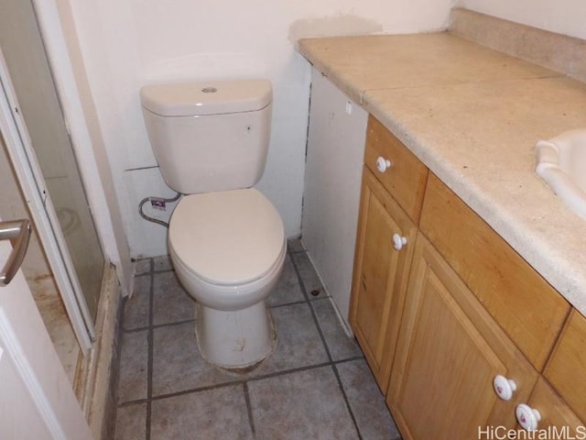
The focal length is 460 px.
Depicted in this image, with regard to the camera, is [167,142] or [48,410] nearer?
[48,410]

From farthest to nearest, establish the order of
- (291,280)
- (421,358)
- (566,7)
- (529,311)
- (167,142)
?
(291,280) > (167,142) > (566,7) > (421,358) > (529,311)

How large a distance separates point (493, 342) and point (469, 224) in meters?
0.21

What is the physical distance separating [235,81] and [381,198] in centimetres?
71

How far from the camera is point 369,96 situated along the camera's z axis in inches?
44.4

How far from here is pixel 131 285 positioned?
1798 mm

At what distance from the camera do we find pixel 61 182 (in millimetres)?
1279

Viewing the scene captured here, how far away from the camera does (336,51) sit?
1464 millimetres

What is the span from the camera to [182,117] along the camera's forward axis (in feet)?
4.69

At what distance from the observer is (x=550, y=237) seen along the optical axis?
0.65 metres

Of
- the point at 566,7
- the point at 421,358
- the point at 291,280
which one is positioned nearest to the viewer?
the point at 421,358

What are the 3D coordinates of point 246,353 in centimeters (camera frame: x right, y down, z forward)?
(-15, 44, 151)

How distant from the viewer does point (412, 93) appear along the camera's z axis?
113 centimetres

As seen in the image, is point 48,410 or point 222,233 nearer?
point 48,410

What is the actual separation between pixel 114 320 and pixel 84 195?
0.43 meters

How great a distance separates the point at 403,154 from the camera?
39.9 inches

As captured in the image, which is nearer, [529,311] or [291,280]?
[529,311]

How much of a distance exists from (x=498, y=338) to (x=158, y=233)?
1447mm

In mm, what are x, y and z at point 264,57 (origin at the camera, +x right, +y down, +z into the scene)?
(-99, -557, 1587)

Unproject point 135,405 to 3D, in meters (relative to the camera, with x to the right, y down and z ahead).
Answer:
(-0.48, 0.56, 1.39)

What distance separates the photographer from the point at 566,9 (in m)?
1.24

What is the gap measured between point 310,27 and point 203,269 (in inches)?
35.4

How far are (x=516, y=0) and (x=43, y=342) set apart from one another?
1529 millimetres
